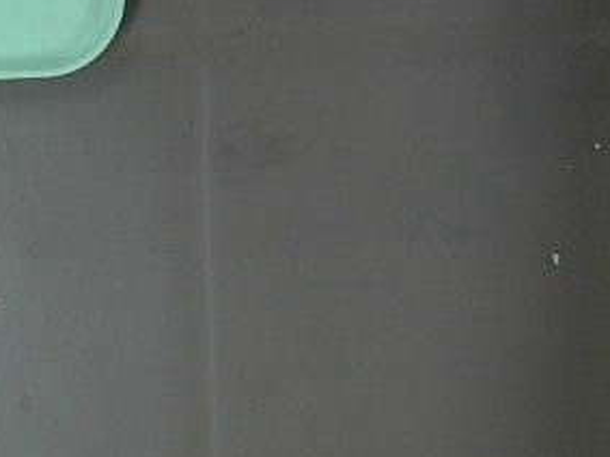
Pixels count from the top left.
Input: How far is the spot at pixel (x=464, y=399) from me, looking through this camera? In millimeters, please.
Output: approx. 482 mm
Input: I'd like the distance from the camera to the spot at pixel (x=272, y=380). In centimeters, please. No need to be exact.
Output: approx. 46 cm
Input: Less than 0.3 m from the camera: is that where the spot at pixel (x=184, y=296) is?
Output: no
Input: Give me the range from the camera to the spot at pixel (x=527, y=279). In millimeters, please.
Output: approx. 474 mm
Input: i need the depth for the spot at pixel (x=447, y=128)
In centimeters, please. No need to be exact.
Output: approx. 45 cm
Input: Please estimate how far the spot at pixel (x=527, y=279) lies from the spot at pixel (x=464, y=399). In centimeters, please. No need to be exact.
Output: approx. 6 cm
